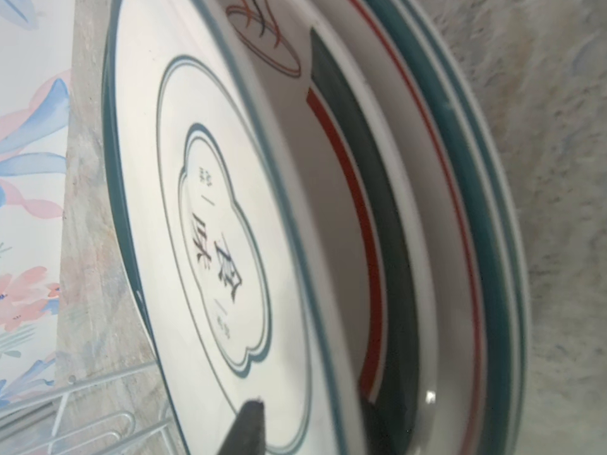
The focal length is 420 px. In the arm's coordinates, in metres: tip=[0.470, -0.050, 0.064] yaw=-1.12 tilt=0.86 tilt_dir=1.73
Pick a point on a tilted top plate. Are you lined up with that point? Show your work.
Tilted top plate: at (218, 223)
Where the gripper would land if it went straight down: (423, 336)
Offset right in the picture ≈ -0.056 m
Offset up in the picture ≈ 0.026 m
Picture right, in the arm's axes = (cos(yaw), sin(yaw)) = (cos(-1.12), sin(-1.12)) = (0.436, -0.900)
Picture up, in the arm's axes = (-sin(yaw), cos(yaw)) = (0.900, 0.436)
Move = offset right * picture right + offset up * picture up = -0.056 * (0.436, -0.900) + 0.026 * (0.900, 0.436) = (-0.001, 0.062) m
Goal = tip + move = (0.470, -0.050) + (-0.001, 0.062) = (0.469, 0.012) m
Length of the move = sqrt((-0.001)^2 + 0.062^2) = 0.062 m
Lined up (within 0.02 m)? 0.062 >= 0.02, so no
